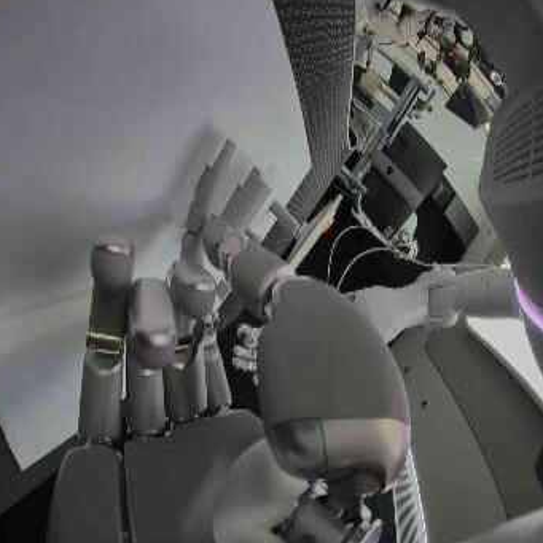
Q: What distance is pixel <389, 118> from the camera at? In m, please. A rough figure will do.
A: 0.97
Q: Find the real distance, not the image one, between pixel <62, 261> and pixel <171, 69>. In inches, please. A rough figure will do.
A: 3
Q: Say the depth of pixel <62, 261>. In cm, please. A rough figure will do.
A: 7
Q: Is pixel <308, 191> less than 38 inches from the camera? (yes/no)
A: Yes
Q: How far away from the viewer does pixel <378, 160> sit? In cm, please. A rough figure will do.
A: 109
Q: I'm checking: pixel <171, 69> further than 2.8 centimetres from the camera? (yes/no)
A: Yes
